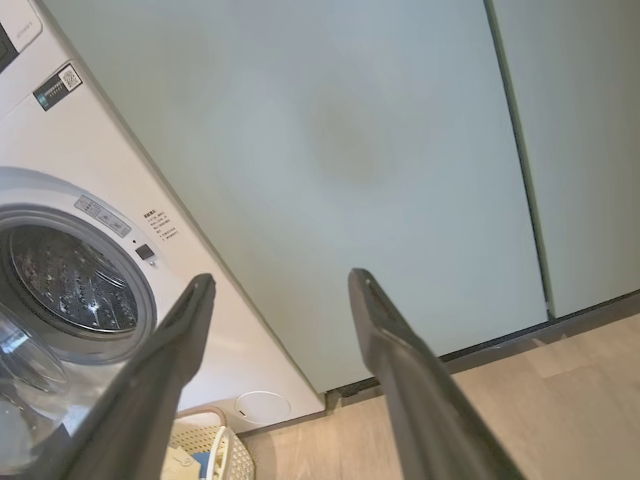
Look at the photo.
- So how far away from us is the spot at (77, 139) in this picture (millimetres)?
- The camera is 372 mm from the spot at (77, 139).
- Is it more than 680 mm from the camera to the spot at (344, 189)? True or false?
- false
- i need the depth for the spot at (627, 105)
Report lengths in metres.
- The depth is 0.420 m.
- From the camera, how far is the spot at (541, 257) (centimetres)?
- Its depth is about 52.0 cm.
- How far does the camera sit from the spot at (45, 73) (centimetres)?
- 33.5 cm.
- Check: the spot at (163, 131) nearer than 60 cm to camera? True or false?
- true
